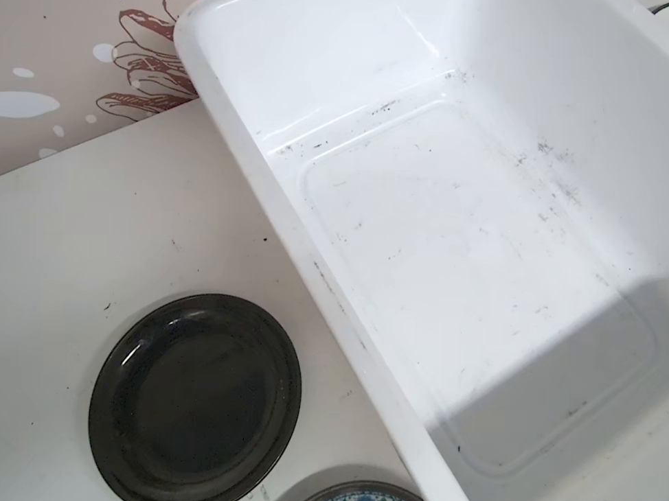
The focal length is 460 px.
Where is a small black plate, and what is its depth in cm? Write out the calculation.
Location: (196, 391)
Endpoints: (119, 342), (270, 468)
Apparent size = sqrt((270 - 119)**2 + (468 - 342)**2) = 197 px
Real size ~ 14.6 cm
Distance = focal length * real size / apparent size = 460 * 14.6 / 197 = 34.1 cm
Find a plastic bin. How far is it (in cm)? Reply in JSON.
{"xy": [617, 292], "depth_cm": 40.2}
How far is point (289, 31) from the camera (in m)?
0.382
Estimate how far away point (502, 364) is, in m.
0.370
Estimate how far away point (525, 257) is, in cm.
41.3
